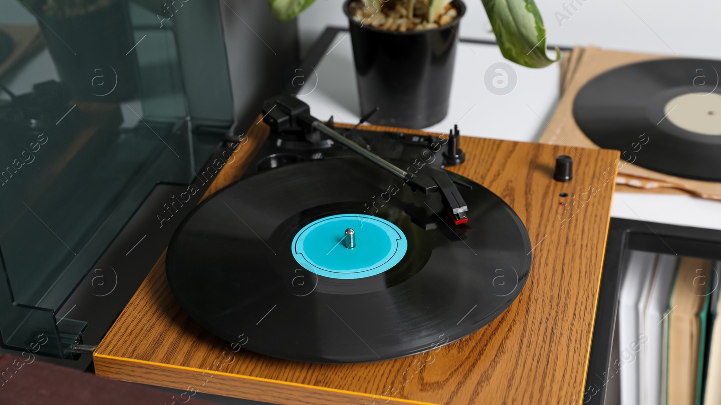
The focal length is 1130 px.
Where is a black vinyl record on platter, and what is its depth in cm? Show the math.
Position in the image: (340, 285)
Edge pixels: (167, 262), (529, 266)
Apparent span = sqrt((529 - 167)^2 + (266 - 262)^2) = 362 px
Real span: about 28.2 cm
Distance = focal length * real span / apparent span = 1130 * 28.2 / 362 = 88.0 cm
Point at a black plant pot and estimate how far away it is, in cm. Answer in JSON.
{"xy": [405, 70], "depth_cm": 116.0}
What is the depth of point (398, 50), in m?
1.145
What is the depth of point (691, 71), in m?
1.309
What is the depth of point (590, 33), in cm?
146.8
